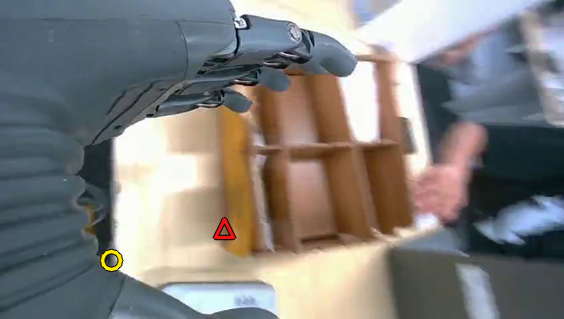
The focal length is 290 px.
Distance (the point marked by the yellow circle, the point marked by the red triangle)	11 cm
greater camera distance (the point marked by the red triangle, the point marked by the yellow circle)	The point marked by the red triangle
